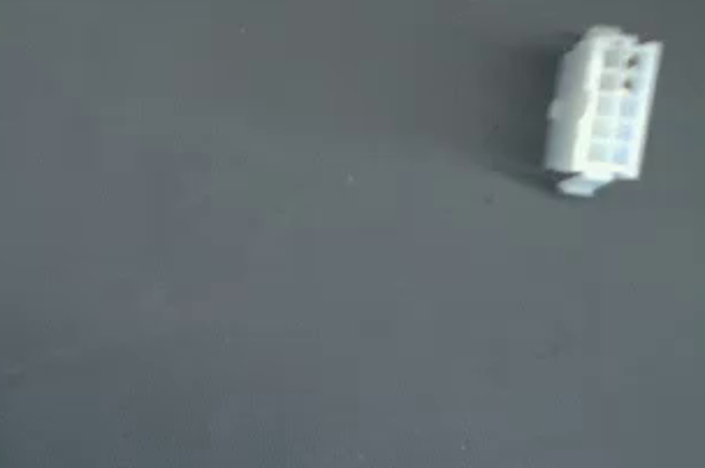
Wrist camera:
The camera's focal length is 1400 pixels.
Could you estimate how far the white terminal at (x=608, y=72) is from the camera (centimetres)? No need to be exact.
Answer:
26
